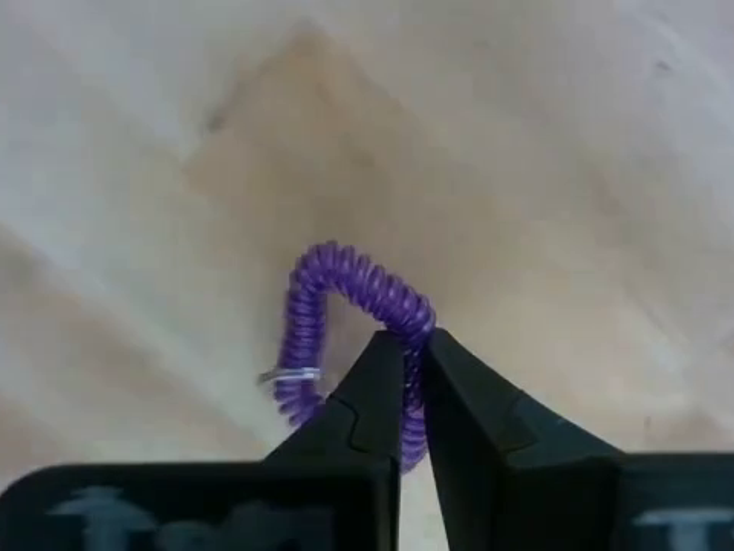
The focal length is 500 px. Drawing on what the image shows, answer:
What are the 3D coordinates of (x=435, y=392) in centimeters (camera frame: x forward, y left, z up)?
(9.3, -1.3, -2.2)

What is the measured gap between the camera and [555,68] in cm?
10.0

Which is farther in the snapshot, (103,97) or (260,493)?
(103,97)

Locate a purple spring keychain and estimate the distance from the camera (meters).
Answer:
(341,325), 0.119 meters

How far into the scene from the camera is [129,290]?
12.2cm

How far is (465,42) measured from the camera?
3.94 inches

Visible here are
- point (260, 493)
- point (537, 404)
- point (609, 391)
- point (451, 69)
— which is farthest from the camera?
point (609, 391)

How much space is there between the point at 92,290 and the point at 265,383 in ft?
0.159

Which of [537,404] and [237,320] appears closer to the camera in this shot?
[537,404]

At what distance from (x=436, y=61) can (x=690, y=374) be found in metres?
0.096

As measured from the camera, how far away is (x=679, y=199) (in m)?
0.107

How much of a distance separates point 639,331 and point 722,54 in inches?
2.41

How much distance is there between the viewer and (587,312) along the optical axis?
0.382 feet

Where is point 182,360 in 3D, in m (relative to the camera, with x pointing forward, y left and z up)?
(0.128, 0.047, -0.022)

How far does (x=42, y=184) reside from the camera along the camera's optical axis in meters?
0.115

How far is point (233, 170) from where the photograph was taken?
4.38 inches

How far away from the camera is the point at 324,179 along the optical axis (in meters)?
0.111

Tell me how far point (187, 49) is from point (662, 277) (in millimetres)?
117
